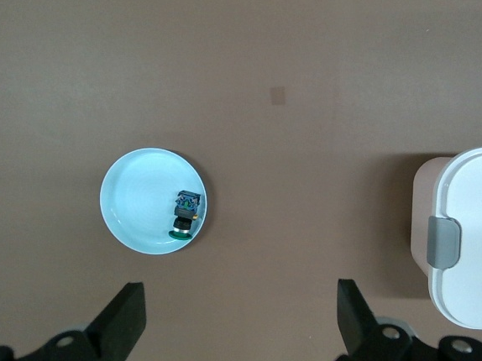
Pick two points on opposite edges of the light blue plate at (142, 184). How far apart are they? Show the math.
True size ≈ 18.4 cm
Edges: (153, 148), (153, 253)
Size in pixels = 253 - 148 = 105 px
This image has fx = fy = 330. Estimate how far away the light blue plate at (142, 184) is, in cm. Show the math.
Distance from the camera = focal length * true size / size in pixels = 330 * 18.4 / 105 = 57.8 cm
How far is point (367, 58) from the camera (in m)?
0.530
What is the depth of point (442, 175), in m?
0.402
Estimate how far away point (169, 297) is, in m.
0.588
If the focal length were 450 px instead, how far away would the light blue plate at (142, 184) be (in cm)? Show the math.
Distance from the camera = focal length * true size / size in pixels = 450 * 18.4 / 105 = 78.9 cm
